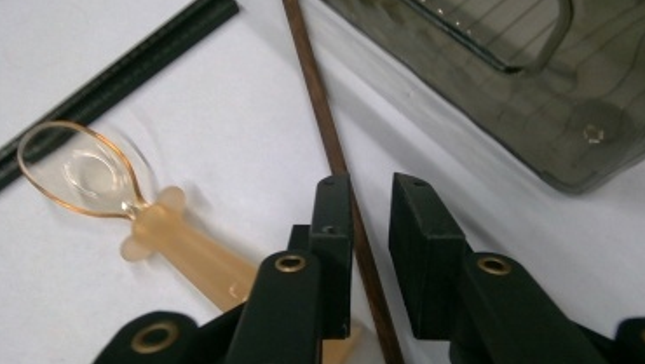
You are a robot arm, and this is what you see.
<question>What distance separates the thin brown chopstick near (316, 98) from the camera? (in centimetres)</question>
<answer>~14.3 centimetres.</answer>
<question>So how far away from us is pixel (74, 28) in this picture? (in centimetres)</question>
<answer>~17.4 centimetres.</answer>
<question>what depth is pixel (520, 171) at
(in centimetres)</question>
<answer>~12.4 centimetres.</answer>
<question>quick q: pixel (566, 302) under 7 centimetres from the cam?</question>
<answer>No.</answer>
<question>depth from camera for pixel (175, 300)
(in centimetres)</question>
<answer>~12.0 centimetres.</answer>
